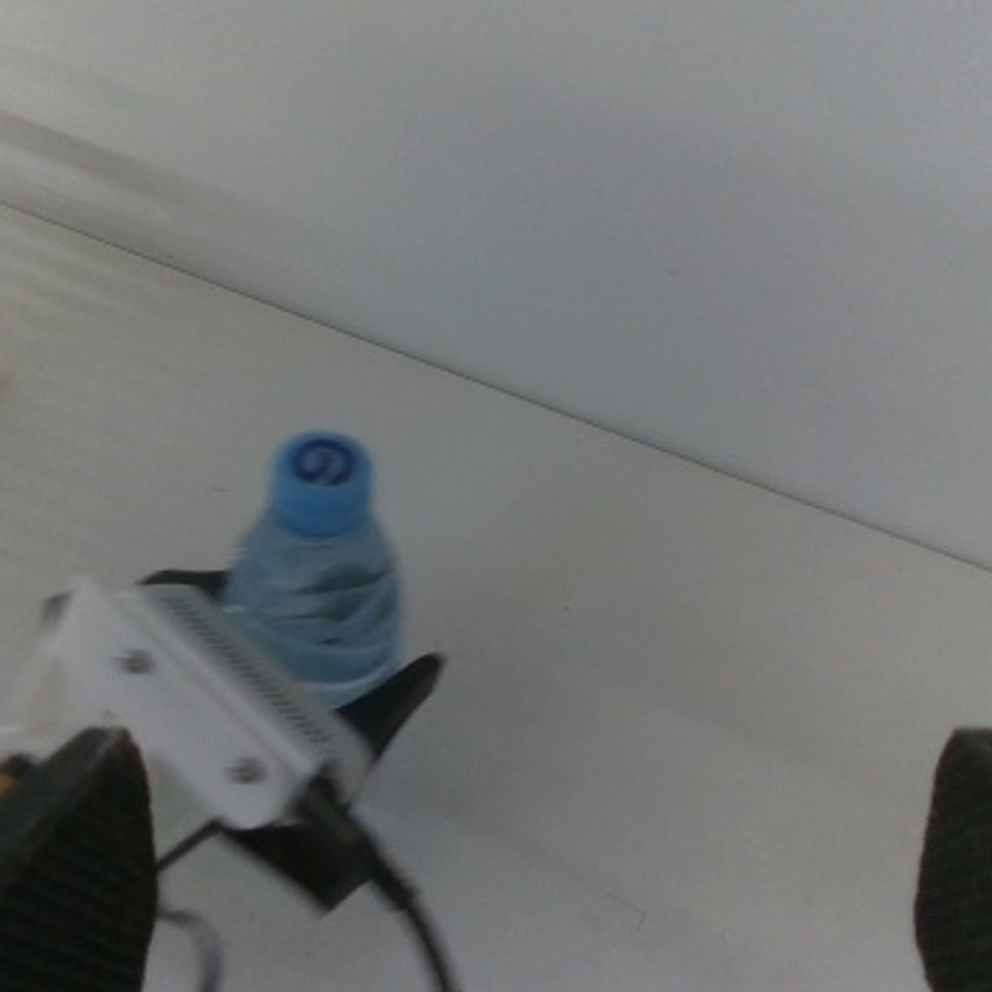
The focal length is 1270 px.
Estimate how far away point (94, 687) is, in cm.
33.5
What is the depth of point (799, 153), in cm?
46.5
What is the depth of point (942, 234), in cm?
46.3
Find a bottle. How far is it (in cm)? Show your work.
Pixel: (313, 574)
Endpoints: (226, 593), (390, 553)
Size in the image = √((390 - 226)² + (593 - 553)²) = 169 px
Real size ≈ 5.7 cm
Distance from the camera = focal length · real size / size in the image = 1270 · 5.7 / 169 = 42.8 cm
